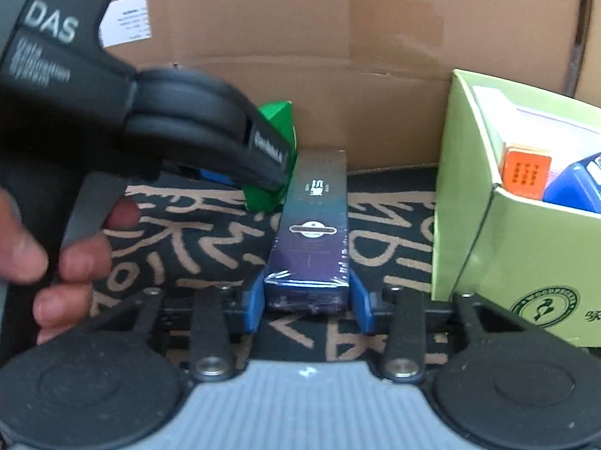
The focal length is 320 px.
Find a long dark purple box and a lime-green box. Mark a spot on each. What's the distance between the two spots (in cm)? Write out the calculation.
Long dark purple box: at (306, 276), depth ≈ 12.9 cm
Lime-green box: at (573, 270), depth ≈ 10.1 cm
Offset in the image plane ≈ 11.4 cm
Depth offset = 12.9 − 10.1 = 2.8 cm
Total distance = √(offset in the image plane² + depth offset²) = √(11.4² + 2.8²) = 11.7 cm
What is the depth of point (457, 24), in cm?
21.0
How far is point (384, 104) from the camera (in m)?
0.260
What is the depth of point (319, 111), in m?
0.270
